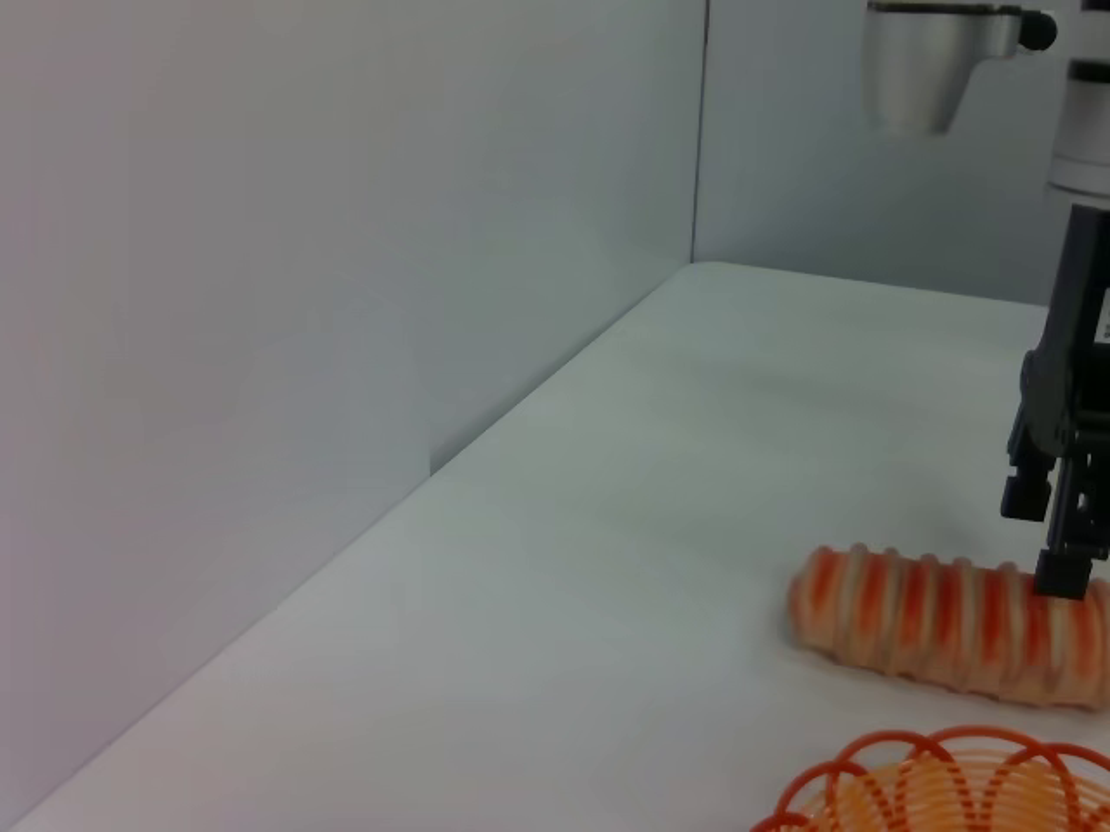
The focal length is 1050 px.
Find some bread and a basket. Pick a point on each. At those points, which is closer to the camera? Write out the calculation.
Bread: at (958, 624), depth ≈ 40.6 cm
Basket: at (973, 779), depth ≈ 36.1 cm
Compare the depths: 36.1 < 40.6
Answer: basket
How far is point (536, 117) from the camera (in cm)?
57.7
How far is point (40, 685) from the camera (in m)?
0.378
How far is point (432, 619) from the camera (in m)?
0.472
